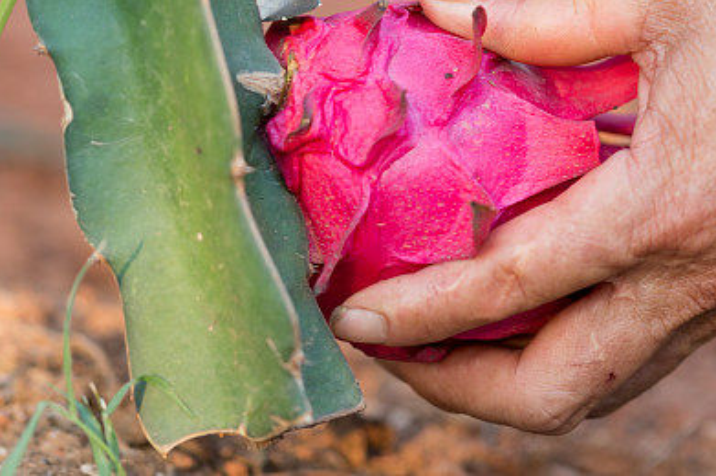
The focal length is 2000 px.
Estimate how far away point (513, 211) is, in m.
0.54
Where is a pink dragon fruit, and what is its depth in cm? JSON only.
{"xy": [425, 145], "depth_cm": 52.2}
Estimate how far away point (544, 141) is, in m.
0.54
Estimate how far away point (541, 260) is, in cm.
53.1
